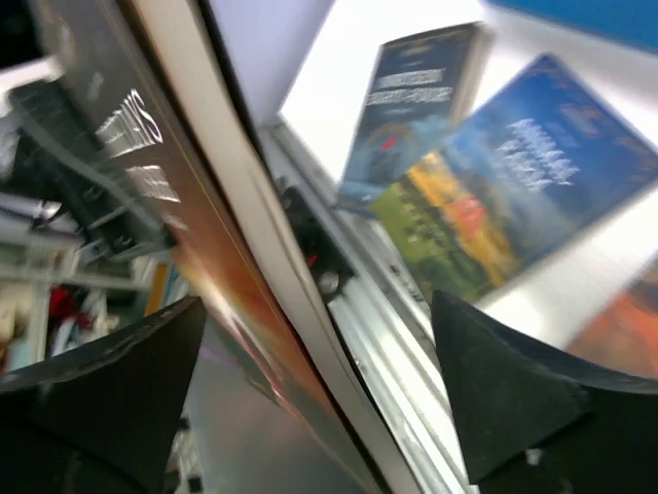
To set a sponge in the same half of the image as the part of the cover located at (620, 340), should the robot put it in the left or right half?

Right.

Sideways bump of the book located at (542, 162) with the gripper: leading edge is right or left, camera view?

Right.

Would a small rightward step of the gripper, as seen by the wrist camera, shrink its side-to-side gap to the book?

Yes.

